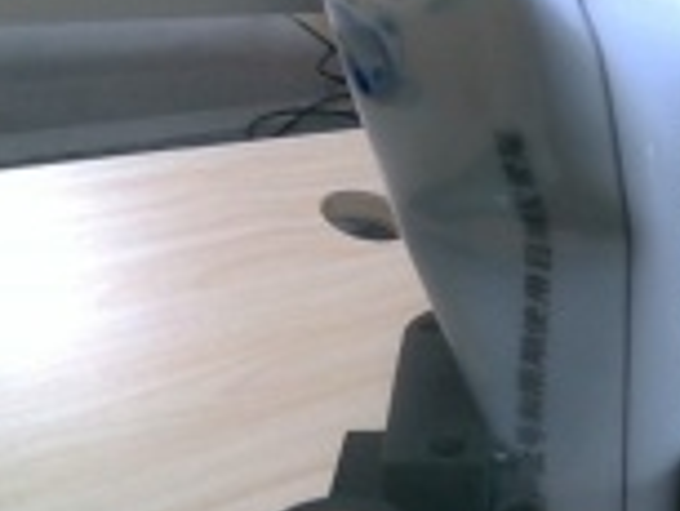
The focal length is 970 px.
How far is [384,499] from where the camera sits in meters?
0.078

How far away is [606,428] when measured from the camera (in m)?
0.078

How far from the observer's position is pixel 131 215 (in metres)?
0.476

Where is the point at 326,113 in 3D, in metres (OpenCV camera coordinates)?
(-0.021, -0.309, 2.158)

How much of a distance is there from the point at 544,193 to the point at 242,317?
14.28 inches

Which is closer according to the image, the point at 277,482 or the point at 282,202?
the point at 277,482

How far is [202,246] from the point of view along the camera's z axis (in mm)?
467

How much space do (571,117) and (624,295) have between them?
0.60 inches

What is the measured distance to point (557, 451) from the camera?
0.262 ft

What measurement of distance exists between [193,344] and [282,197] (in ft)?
0.436

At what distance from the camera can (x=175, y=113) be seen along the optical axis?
6.478ft

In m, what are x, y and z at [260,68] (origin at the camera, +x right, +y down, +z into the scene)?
(-0.160, -0.394, 2.116)

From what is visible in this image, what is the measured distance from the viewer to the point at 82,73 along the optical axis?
72.24 inches

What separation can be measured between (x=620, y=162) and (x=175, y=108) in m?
1.958

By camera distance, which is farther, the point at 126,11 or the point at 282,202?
the point at 126,11

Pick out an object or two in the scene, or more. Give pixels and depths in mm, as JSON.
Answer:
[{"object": "white tube", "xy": [580, 188], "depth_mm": 70}]

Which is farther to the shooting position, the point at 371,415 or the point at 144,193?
the point at 144,193

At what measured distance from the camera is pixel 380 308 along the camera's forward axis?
45.3cm
